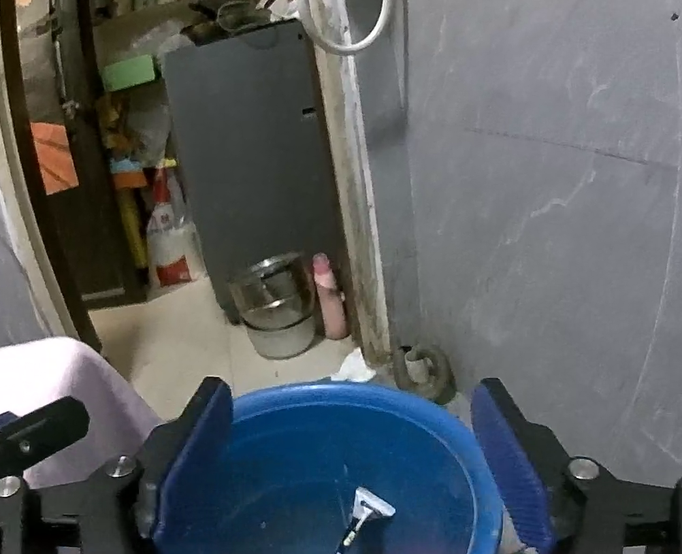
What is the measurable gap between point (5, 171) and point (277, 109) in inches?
29.29

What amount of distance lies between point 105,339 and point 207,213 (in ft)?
2.229

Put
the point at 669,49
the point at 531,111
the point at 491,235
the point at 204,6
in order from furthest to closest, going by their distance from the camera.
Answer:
the point at 204,6
the point at 491,235
the point at 531,111
the point at 669,49

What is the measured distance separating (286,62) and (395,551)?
1.155 metres

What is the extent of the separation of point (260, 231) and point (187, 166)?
28.7cm

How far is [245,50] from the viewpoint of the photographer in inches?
40.02

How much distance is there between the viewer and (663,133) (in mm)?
282

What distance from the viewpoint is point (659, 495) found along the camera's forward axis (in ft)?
0.202

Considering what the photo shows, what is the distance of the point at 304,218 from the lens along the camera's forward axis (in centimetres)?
123.9

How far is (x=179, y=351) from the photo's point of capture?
1230 mm

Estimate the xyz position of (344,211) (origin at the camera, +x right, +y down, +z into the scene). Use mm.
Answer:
(8, -142, 898)

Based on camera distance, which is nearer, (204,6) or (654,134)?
(654,134)

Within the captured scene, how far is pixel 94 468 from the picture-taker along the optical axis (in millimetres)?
269

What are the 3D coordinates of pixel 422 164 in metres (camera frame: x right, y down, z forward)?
(0.160, -0.221, 0.794)

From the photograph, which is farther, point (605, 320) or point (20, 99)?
point (20, 99)

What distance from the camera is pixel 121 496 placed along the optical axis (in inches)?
2.63

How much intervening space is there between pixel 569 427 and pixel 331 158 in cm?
70.2

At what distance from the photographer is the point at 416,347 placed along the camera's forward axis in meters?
1.002

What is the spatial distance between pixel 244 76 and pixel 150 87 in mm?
918

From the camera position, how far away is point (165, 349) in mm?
1253

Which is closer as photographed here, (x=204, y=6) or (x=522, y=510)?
(x=522, y=510)

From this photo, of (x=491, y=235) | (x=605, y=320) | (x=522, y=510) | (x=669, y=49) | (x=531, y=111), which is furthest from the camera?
(x=491, y=235)

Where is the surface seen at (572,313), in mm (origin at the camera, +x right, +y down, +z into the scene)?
(299, 48, 482)
